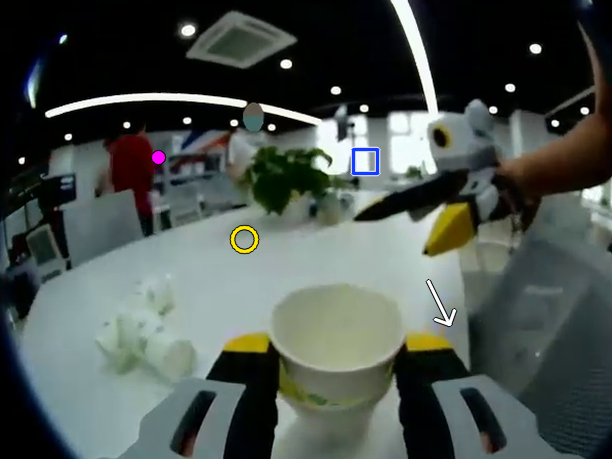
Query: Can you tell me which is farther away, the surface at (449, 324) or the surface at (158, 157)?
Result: The surface at (158, 157)
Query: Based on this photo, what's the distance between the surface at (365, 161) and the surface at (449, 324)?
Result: 545.0 cm
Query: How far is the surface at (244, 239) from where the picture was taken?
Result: 69.2 cm
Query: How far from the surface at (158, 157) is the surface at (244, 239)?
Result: 505.0 cm
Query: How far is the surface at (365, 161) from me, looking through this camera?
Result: 518.3 cm
